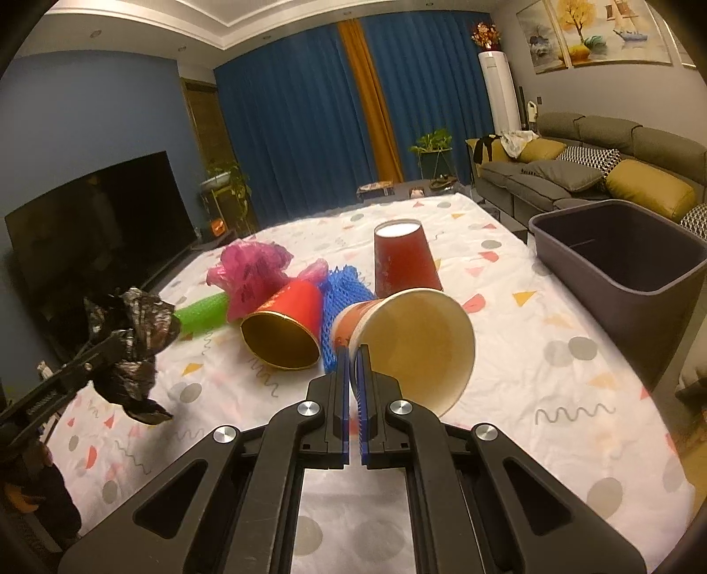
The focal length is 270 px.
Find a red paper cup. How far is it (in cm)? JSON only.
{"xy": [281, 334], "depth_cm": 26.4}
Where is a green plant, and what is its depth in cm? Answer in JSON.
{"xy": [438, 140], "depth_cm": 126.5}
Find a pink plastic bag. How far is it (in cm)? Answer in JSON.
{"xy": [251, 270], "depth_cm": 25.5}
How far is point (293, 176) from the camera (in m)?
3.134
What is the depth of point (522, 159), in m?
1.921
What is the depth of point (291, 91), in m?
2.580
